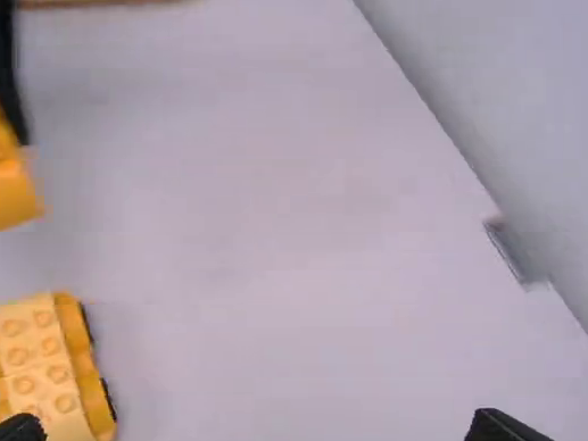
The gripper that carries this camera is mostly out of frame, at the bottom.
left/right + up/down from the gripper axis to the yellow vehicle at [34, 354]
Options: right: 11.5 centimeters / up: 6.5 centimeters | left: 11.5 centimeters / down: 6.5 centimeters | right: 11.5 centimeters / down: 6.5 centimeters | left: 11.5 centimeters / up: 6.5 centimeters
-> left: 11.5 centimeters / down: 6.5 centimeters
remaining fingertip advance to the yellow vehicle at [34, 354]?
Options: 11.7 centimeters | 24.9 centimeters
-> 11.7 centimeters
